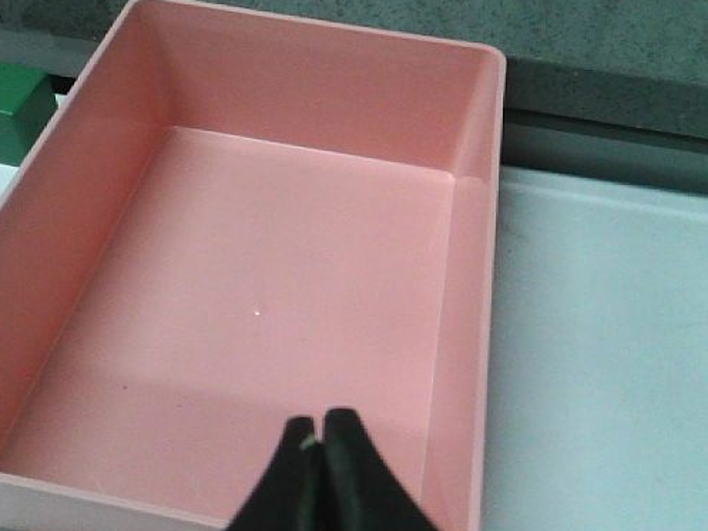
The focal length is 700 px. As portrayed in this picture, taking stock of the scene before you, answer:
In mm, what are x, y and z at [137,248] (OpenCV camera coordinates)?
(-139, -11, 443)

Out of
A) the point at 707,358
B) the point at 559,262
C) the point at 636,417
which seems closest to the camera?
the point at 636,417

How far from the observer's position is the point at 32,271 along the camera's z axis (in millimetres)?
361

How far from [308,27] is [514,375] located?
248mm

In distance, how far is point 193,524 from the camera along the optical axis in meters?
0.25

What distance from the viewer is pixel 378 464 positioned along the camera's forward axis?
9.3 centimetres

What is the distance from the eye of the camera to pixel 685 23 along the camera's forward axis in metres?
0.49

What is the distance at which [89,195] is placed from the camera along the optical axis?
413 mm

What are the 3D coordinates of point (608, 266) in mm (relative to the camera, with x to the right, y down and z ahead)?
(168, 1, 476)

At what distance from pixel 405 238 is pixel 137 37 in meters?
0.22

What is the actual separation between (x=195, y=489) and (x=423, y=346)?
0.503 feet

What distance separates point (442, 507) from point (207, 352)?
0.541 ft

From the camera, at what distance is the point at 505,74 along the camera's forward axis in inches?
16.90

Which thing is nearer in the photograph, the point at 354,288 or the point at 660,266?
the point at 354,288

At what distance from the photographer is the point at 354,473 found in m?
0.09

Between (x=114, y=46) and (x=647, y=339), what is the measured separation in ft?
1.21

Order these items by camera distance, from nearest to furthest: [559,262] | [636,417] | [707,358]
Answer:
[636,417]
[707,358]
[559,262]

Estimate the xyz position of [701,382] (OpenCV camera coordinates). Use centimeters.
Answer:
(20.3, 6.9, 42.6)

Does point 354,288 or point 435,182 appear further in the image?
point 435,182

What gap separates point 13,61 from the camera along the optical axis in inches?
20.63

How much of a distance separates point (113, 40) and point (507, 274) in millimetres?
285

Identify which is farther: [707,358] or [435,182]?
[435,182]

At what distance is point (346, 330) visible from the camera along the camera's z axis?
0.42 metres
